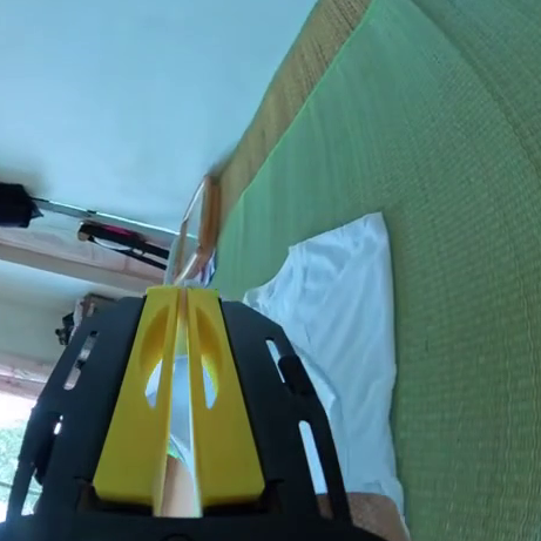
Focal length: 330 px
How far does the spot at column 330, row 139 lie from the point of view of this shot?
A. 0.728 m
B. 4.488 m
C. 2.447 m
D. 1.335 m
A.
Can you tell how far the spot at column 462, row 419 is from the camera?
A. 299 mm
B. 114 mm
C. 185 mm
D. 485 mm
A.
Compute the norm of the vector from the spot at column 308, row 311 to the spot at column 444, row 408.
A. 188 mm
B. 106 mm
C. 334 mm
C.
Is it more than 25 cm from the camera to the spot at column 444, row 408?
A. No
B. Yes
B.
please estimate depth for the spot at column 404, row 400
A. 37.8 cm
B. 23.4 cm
A.
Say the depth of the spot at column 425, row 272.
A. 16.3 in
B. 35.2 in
A.
